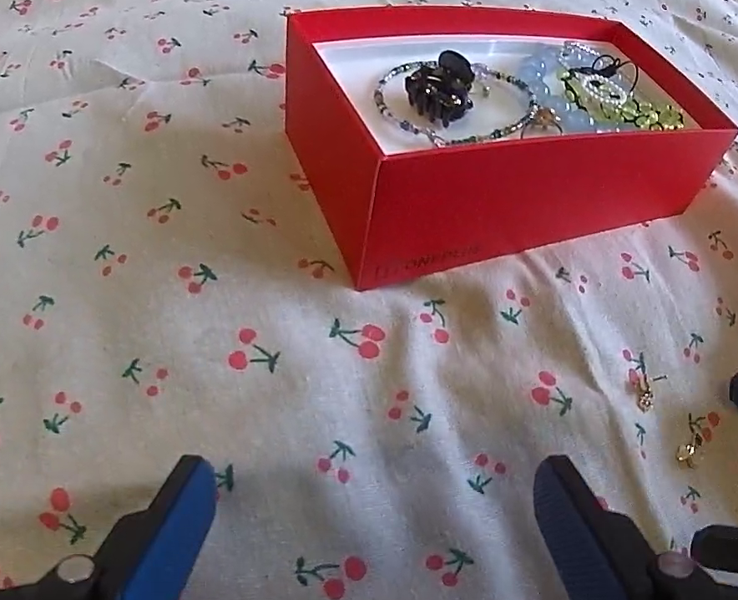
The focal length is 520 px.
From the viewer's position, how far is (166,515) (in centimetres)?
8.7

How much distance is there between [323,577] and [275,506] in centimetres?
2.3

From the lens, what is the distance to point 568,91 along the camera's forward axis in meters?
0.18

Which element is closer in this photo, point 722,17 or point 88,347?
point 88,347

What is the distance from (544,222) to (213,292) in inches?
4.63

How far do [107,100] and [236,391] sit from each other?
158mm

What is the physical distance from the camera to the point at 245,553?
0.12 metres

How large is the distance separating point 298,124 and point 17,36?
219 millimetres

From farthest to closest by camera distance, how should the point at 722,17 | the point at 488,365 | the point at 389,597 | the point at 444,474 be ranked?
the point at 722,17 > the point at 488,365 > the point at 444,474 > the point at 389,597

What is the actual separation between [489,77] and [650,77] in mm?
98

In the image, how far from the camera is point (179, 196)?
174 millimetres

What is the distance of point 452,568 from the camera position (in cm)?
12.5

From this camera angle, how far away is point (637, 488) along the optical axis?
14.3 cm

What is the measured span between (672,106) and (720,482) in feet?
0.52

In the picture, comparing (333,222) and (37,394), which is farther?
(333,222)

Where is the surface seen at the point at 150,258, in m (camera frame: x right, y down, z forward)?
(-0.072, -0.014, 0.160)

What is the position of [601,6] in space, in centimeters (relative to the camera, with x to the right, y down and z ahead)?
(16.9, -21.9, 30.7)

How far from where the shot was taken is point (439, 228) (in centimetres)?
15.8

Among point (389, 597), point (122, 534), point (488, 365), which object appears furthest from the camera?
point (488, 365)

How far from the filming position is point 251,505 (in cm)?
12.6

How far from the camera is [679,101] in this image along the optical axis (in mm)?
203

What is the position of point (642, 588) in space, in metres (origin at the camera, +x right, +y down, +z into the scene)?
(0.044, 0.046, 0.065)

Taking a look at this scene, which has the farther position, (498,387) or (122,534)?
(498,387)
